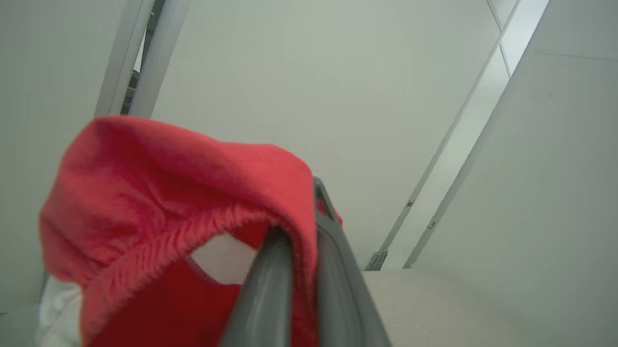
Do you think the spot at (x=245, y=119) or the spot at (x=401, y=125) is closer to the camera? The closer one is the spot at (x=245, y=119).
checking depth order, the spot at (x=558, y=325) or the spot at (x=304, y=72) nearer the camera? Pretty sure it's the spot at (x=304, y=72).
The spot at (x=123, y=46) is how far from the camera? About 34.9 cm from the camera.
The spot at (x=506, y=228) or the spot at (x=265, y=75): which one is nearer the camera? I'd say the spot at (x=265, y=75).
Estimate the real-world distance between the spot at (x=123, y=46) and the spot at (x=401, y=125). Somewhere around 77.2 cm.
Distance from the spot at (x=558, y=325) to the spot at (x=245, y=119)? About 106.8 cm.
